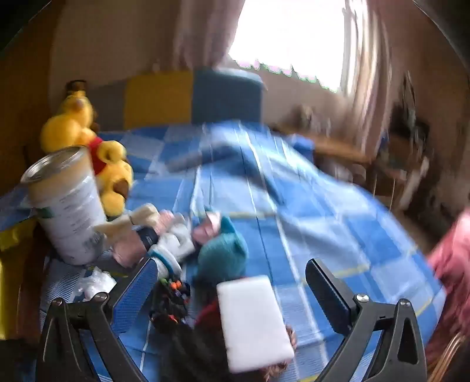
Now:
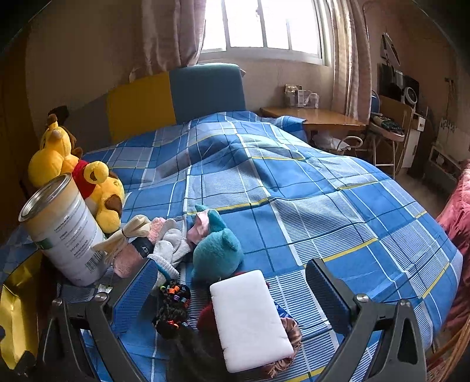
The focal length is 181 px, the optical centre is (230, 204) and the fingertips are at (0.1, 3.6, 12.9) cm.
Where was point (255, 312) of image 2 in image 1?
[260, 314]
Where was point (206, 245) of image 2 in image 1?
[216, 245]
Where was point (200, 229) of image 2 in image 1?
[209, 229]
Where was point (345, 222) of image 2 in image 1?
[342, 245]
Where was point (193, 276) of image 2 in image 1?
[194, 275]
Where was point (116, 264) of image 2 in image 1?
[116, 250]
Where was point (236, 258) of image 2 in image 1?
[243, 263]
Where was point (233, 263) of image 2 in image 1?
[240, 267]
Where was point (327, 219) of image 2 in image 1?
[326, 240]
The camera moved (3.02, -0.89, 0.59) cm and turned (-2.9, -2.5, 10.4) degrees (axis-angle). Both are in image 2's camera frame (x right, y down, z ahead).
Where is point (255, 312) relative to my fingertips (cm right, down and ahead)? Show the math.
Same point in image 1: (260, 314)
Lens distortion: too large to triangulate
Depth ~ 14.3 cm
Right of the camera ~ 2.2 cm
Down from the camera ~ 9.8 cm
Offset = (right, down, depth) - fingertips = (2.2, 9.8, 14.3) - (0.1, 3.6, 12.9) = (2.1, 6.2, 1.4) cm
Between the fingers? no
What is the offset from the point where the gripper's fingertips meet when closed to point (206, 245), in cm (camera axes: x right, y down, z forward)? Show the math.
Same point in image 1: (216, 245)
Lens distortion: small
Corrected for the turn = (216, 245) rotated by (2.9, 2.5, -10.4) degrees = (231, 237)
Parallax in x = 231 - 206 = 25 px
Pixels from centre = 231 - 230 = 1 px
Depth = (focal length * move right - pixels from centre * move ahead) / parallax = (181 * 3.02 - 1 * 0.59) / 25 = (546.62 - 0.59) / 25 = 546.03 / 25 = 21.8 cm
Right of the camera ~ -3.1 cm
Down from the camera ~ 5.0 cm
Offset = (right, down, depth) - fingertips = (-3.1, 5.0, 21.8) - (0.1, 3.6, 12.9) = (-3.2, 1.4, 8.9) cm
Between the fingers? no
